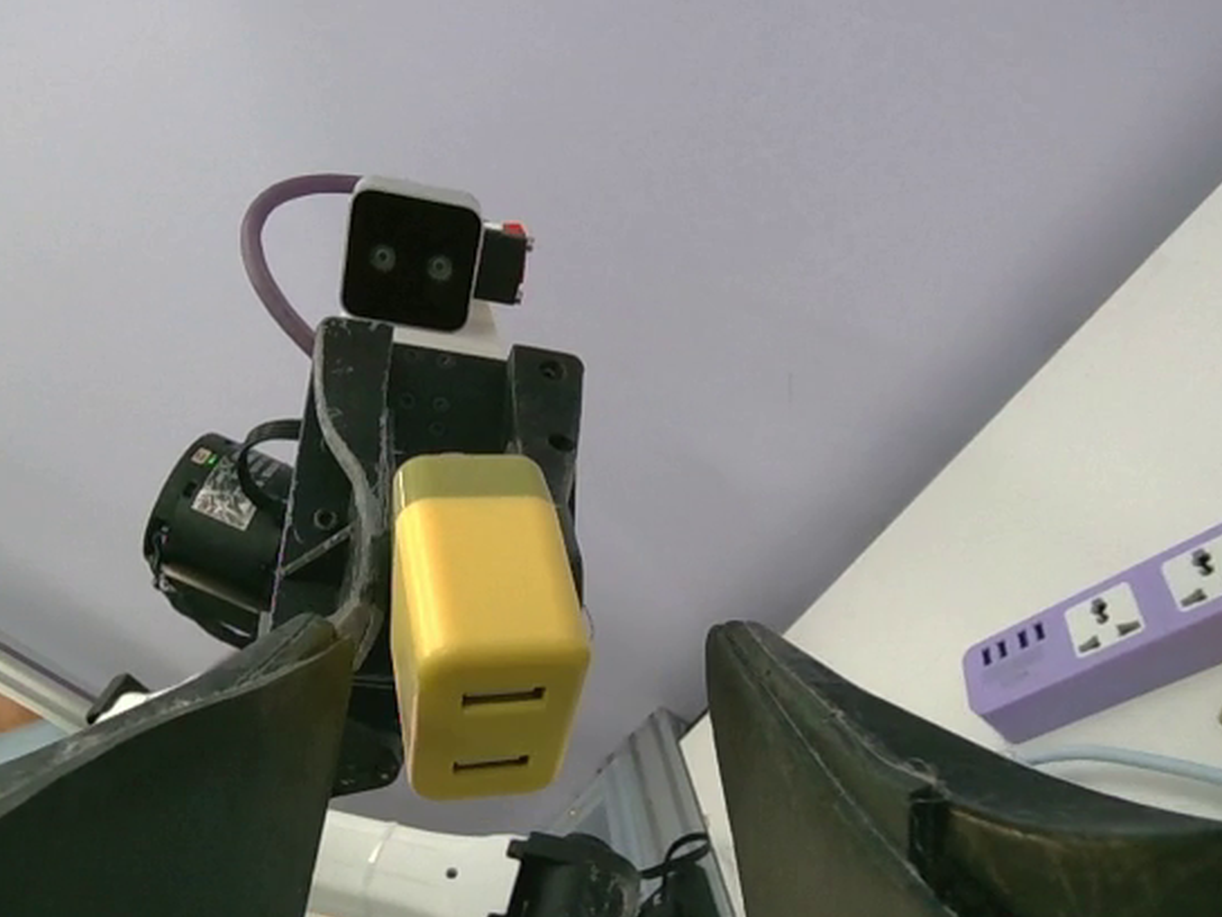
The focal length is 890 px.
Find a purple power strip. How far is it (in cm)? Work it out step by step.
Location: (1153, 625)
Edges: (1103, 582), (1155, 689)
Size in pixels = sqrt((1155 - 1103)^2 + (689 - 582)^2) = 119 px
True size ≈ 5.5 cm
Distance from the camera = focal length * true size / size in pixels = 890 * 5.5 / 119 = 41.1 cm
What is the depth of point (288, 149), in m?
0.628
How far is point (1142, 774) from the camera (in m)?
0.399
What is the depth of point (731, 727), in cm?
13.3
